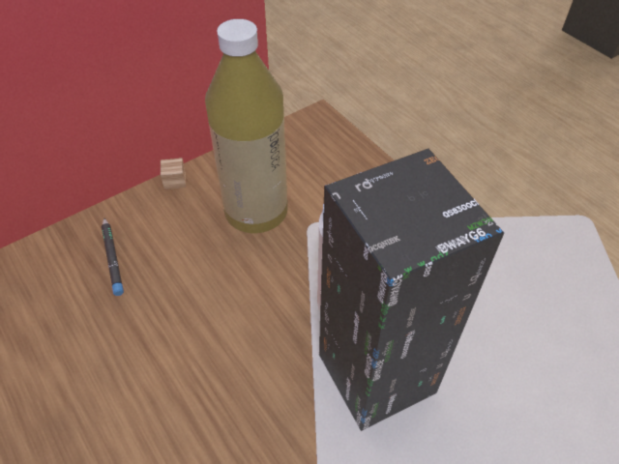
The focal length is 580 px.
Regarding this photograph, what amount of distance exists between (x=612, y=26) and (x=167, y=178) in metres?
1.737

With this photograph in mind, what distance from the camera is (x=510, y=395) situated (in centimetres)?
47.7

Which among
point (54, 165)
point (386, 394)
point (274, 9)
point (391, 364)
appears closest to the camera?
point (391, 364)

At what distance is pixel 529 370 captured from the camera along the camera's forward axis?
49.1 cm

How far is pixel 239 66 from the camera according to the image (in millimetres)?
454

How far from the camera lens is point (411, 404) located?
46.7 cm

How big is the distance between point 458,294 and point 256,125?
0.738 ft

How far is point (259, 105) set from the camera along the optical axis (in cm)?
47.1

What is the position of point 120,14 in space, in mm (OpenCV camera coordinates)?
(-210, -242, 645)

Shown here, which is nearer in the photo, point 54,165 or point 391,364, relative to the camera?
point 391,364

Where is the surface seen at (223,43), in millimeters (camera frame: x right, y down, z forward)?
(-65, -143, 440)

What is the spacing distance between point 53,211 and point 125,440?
0.412 meters

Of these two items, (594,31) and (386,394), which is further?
(594,31)

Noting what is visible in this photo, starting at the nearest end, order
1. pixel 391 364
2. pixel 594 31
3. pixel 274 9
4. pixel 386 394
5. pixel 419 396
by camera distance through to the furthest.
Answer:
1. pixel 391 364
2. pixel 386 394
3. pixel 419 396
4. pixel 594 31
5. pixel 274 9

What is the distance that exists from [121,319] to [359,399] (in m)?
0.231

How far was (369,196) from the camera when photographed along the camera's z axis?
0.327m

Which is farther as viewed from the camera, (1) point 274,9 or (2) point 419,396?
(1) point 274,9

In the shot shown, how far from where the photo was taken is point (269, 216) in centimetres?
57.1

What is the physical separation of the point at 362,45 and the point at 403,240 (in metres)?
1.733

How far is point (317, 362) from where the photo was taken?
1.625ft

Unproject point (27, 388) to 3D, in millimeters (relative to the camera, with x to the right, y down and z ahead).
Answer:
(-234, 130, 483)

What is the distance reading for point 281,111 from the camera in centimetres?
49.5

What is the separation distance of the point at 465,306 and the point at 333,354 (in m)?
0.127
